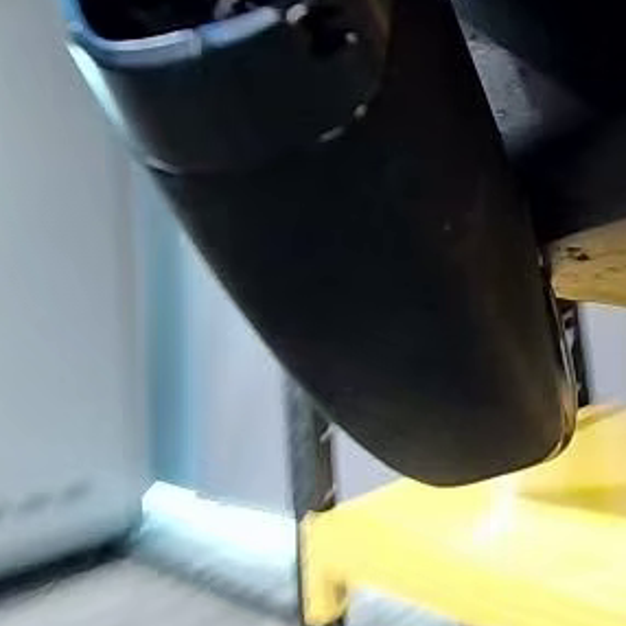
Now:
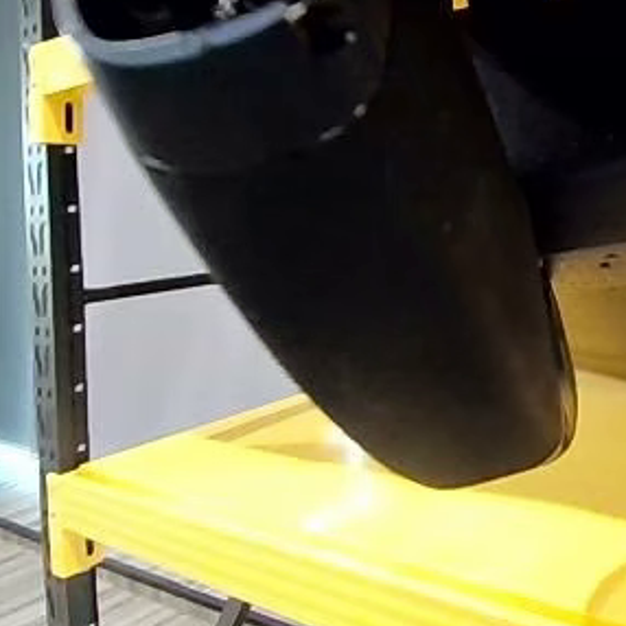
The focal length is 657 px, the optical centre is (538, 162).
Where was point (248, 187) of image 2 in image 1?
on the gripper
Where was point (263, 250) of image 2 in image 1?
on the gripper
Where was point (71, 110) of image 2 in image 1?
hidden
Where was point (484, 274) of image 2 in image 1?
on the gripper
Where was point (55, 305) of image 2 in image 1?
hidden
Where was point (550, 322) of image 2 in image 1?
on the gripper
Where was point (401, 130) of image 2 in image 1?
on the gripper
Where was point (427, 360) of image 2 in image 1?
on the gripper
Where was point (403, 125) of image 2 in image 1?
on the gripper
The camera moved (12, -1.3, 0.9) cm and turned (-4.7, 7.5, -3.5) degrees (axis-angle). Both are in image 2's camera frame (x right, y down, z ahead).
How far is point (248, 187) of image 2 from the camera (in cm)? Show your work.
Match in image 1: it moves with the camera, so can't triangulate
Depth ≈ 6.1 cm
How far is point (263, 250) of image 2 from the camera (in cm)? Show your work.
Match in image 1: it moves with the camera, so can't triangulate
Depth ≈ 6.5 cm
